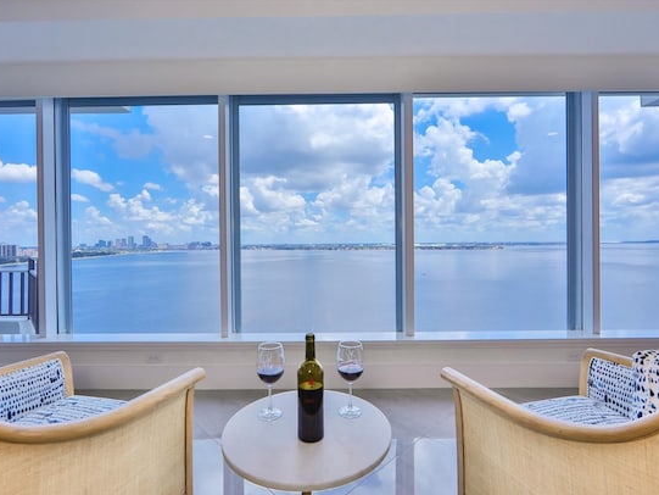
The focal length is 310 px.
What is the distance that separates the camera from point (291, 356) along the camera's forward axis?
2.43 metres

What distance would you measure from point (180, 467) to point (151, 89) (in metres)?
2.57

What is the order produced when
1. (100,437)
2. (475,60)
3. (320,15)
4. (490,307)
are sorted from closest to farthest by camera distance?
1. (100,437)
2. (320,15)
3. (475,60)
4. (490,307)

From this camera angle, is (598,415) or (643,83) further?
(643,83)

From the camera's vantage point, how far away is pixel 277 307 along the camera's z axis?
9.16 ft

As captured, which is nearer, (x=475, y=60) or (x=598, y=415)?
(x=598, y=415)

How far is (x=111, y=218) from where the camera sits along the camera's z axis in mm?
2720

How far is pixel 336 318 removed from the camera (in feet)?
9.11

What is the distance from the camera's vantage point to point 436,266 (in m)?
2.85

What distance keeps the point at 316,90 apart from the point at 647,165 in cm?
293

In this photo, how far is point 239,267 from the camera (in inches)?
106

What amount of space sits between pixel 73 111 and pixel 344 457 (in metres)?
3.38

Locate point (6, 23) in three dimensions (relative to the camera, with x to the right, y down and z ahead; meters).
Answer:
(-2.11, -1.46, 1.91)

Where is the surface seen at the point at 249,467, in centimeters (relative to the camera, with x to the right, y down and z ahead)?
(-25, 68, 94)

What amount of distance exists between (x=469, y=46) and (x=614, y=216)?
1.91m

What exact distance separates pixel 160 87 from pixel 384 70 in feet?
5.80

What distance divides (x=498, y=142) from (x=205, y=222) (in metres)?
2.70

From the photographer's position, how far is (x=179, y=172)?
2.72 meters

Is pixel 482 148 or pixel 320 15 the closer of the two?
pixel 320 15

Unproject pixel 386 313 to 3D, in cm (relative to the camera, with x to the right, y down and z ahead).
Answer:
(50, 58, 276)

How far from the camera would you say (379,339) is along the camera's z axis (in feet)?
8.11

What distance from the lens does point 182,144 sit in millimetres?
2699

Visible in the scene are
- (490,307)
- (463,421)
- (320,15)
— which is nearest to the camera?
(463,421)
